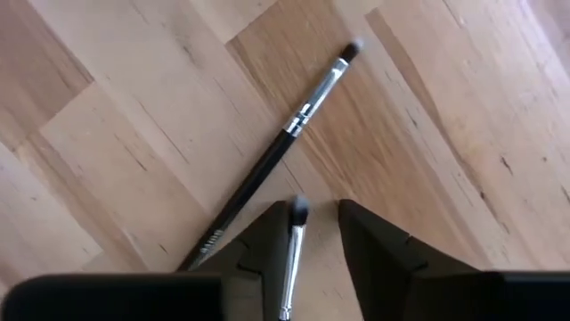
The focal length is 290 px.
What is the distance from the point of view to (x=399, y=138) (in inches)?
4.10

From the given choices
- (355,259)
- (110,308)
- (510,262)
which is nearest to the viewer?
(110,308)

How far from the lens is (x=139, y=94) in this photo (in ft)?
0.335

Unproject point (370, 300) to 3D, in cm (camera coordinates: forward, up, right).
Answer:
(7.7, -3.8, 2.2)

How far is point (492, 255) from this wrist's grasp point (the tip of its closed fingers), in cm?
7.2

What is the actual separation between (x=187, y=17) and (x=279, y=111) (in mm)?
44

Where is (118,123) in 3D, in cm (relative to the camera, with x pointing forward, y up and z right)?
(10.4, 1.3, -6.2)

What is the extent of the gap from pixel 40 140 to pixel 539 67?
181 millimetres

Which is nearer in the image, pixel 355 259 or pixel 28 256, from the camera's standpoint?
pixel 355 259

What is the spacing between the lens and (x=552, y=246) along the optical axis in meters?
0.112

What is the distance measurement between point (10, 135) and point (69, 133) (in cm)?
2.2

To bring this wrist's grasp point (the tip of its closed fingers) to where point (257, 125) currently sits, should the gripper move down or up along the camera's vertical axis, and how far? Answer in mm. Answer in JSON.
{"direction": "up", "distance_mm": 31}

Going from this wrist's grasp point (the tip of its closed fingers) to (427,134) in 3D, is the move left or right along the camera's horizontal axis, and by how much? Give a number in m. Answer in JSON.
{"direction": "right", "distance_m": 0.039}

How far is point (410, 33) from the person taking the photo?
9.7 cm

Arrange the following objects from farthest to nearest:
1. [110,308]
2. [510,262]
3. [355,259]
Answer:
[510,262], [355,259], [110,308]

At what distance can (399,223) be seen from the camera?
0.363 ft

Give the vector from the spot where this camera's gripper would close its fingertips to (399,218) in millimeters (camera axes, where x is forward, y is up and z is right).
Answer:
(1, -4, 32)

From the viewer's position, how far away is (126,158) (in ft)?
0.350

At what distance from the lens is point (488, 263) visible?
0.113 meters

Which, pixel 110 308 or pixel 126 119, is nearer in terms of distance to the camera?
pixel 110 308

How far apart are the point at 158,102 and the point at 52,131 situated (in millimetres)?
42

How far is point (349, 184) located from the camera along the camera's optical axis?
0.353 ft

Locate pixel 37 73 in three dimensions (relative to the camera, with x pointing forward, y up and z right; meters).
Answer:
(0.101, 0.031, -0.089)

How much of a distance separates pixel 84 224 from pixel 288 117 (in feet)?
0.296

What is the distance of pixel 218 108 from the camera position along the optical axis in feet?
0.337

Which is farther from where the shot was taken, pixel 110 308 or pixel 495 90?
pixel 495 90
